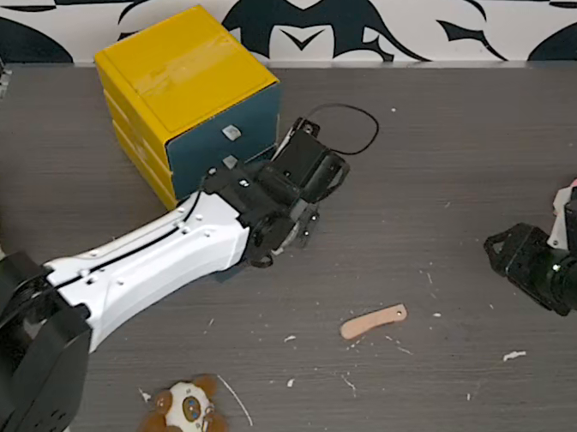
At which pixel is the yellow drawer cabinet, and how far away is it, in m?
(159, 88), 0.857 m
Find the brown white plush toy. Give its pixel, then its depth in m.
(184, 415), 0.807 m
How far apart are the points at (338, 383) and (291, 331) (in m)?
0.094
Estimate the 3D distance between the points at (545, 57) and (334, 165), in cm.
75.6
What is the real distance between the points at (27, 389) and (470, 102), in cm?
96.1
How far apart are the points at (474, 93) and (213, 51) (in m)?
0.552
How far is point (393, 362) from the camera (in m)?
0.877
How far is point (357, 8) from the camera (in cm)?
117.4
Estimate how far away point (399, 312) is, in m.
0.916
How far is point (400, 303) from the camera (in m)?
0.924
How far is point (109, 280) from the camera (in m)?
0.493
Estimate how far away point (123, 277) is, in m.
0.501
